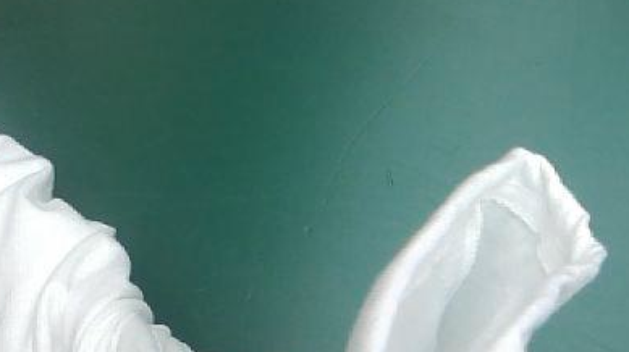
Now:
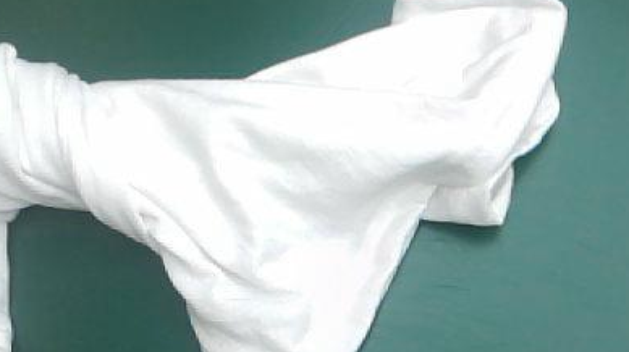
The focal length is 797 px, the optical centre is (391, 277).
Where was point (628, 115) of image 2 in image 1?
out of view
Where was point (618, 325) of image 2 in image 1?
out of view
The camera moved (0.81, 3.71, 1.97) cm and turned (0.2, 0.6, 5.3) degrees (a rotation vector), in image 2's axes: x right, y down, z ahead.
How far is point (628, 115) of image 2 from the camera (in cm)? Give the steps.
Same point in image 1: out of view, so can't triangulate
Depth ~ 36.1 cm
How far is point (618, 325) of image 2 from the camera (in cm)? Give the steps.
Same point in image 1: out of view, so can't triangulate
Depth ~ 33.9 cm
